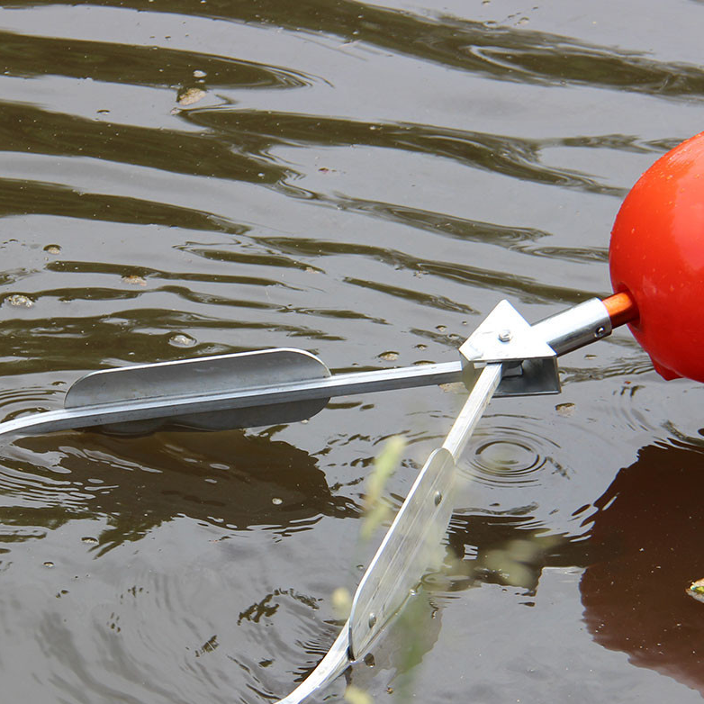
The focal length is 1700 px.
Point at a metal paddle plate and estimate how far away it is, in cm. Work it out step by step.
Position in the image: (204, 391)
Endpoints: (64, 400), (329, 374)
Span in the image = √((329 - 64)² + (400 - 374)²) = 266 px
Physical span ≈ 18.5 cm
Depth = focal length × physical span / span in the image = 1700 × 18.5 / 266 = 118.2 cm
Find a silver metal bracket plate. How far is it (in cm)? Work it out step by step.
Position in the image: (511, 354)
Endpoints: (475, 329), (559, 388)
Span in the image = √((559 - 475)² + (388 - 329)²) = 103 px
Physical span ≈ 7.0 cm
Depth = focal length × physical span / span in the image = 1700 × 7.0 / 103 = 115.5 cm
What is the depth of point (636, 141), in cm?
153.2
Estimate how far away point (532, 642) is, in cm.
108.5
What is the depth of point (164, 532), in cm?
114.8
